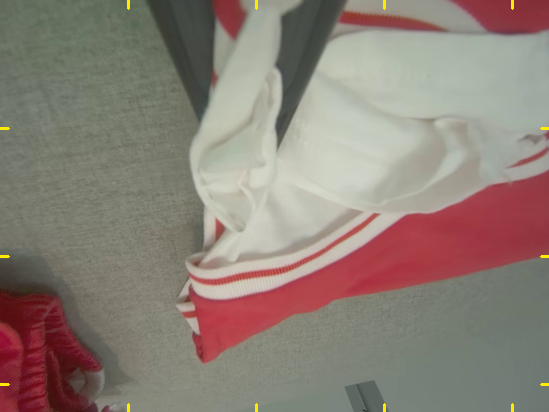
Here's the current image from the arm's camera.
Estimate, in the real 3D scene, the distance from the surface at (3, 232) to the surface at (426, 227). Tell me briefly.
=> 7 inches
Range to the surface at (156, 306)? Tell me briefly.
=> The depth is 6 inches.
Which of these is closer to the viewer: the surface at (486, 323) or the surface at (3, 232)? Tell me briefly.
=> The surface at (3, 232) is the nearer one.
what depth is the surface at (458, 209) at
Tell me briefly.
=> I'd estimate 6 inches.
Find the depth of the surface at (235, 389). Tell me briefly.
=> Roughly 10 inches from the viewpoint.
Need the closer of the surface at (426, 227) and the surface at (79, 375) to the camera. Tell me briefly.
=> Pretty sure it's the surface at (426, 227).
